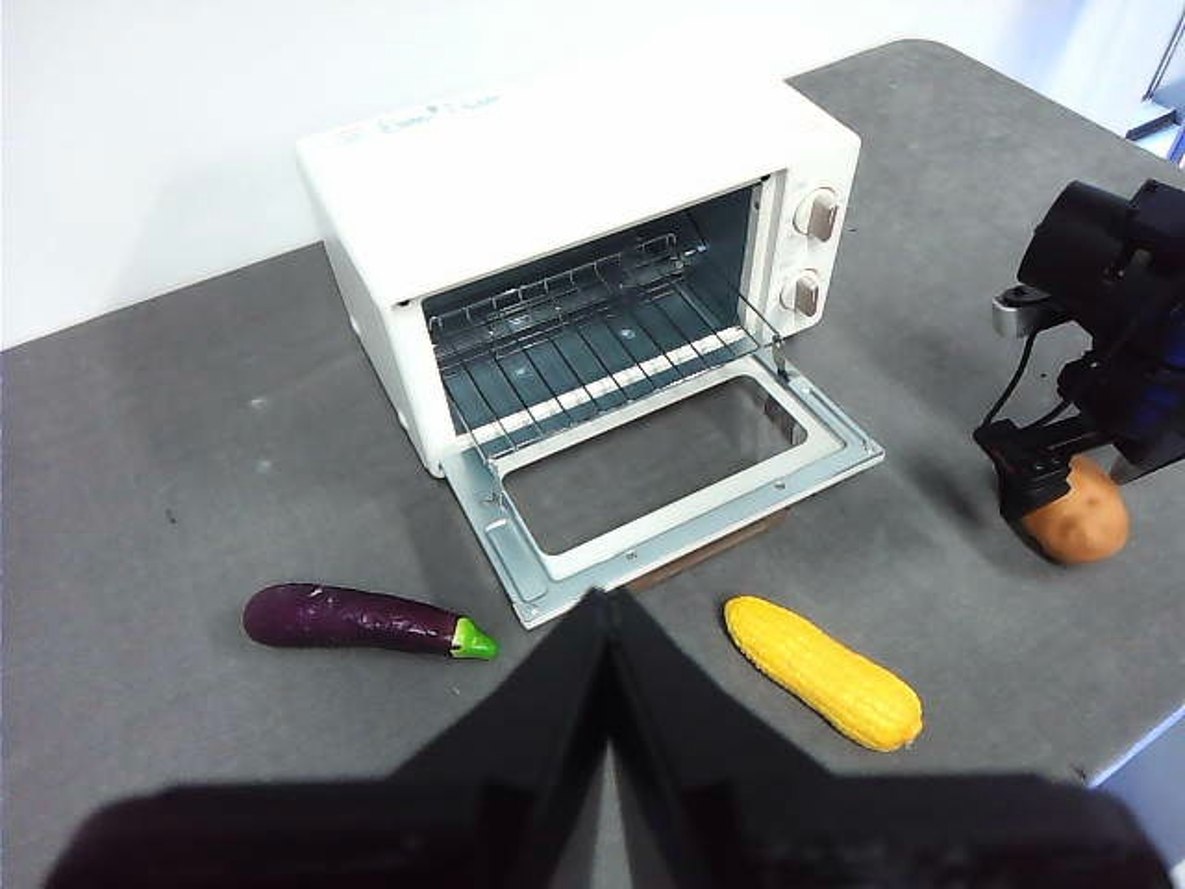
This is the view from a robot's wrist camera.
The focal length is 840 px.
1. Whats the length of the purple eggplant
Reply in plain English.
Approximately 6.2 inches.
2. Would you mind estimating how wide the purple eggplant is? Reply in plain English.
Maybe 1.4 inches.
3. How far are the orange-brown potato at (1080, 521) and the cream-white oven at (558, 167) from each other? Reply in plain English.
Best guess: 16.8 inches.
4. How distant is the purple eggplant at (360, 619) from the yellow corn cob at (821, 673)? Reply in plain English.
That's roughly 11.7 inches.
